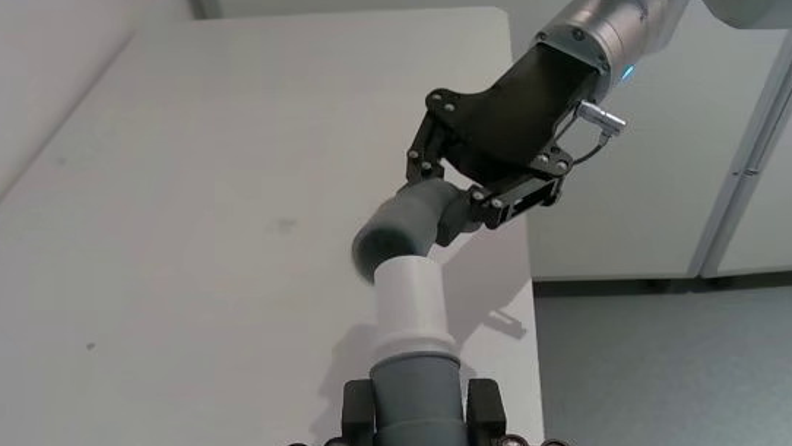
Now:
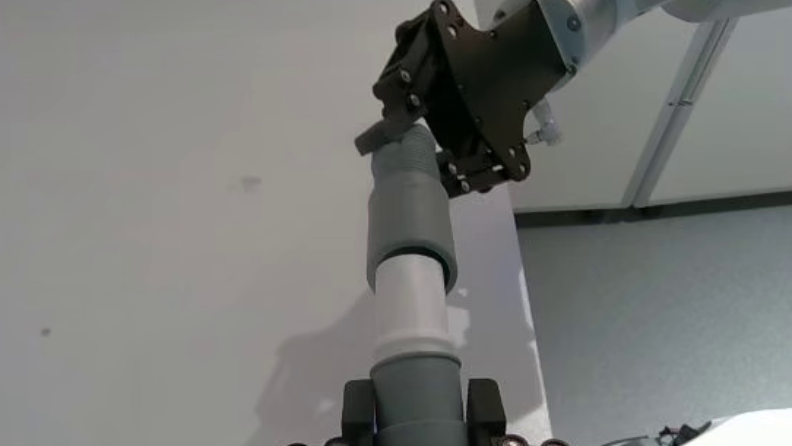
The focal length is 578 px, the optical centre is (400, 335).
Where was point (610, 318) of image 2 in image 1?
[673, 389]
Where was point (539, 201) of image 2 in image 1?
[597, 269]
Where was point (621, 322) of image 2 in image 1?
[686, 394]
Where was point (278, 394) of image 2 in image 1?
[285, 409]
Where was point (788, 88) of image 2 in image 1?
out of view
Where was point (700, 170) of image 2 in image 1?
[772, 241]
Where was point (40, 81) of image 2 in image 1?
[123, 140]
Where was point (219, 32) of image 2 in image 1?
[279, 100]
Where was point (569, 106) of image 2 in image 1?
[627, 175]
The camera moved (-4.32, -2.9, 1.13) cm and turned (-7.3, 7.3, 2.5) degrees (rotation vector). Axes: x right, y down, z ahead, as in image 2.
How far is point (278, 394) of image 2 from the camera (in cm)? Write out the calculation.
In image 1: (285, 409)
Lens distortion: small
Corrected for the turn = (285, 409) rotated by (7.3, -7.3, -2.5) degrees = (209, 343)
Disparity in x = 209 − 278 = -69 px
Pixels from centre = 209 − 400 = -191 px
Depth = (focal length × move right − pixels from centre × move ahead) / disparity = (578 × (-4.32) − (-191) × 1.13) / (-69) = (-2496.96 − (-215.83)) / (-69) = -2281.13 / (-69) = 33.1 cm
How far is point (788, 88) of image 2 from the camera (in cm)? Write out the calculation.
In image 1: out of view, so can't triangulate
Depth by eye ≈ 117.9 cm
